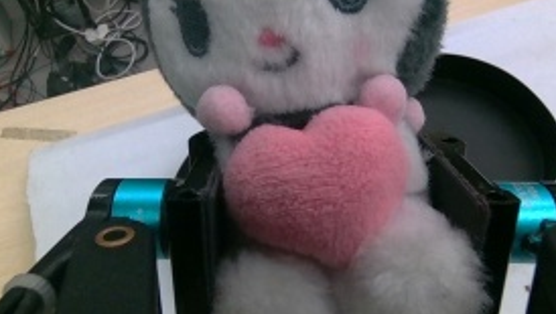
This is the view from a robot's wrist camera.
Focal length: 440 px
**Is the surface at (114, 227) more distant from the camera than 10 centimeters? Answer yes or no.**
No

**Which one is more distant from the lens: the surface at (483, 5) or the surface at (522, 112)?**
The surface at (483, 5)

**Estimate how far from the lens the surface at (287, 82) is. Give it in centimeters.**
6.7 centimeters

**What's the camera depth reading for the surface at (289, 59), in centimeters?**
6.6 centimeters

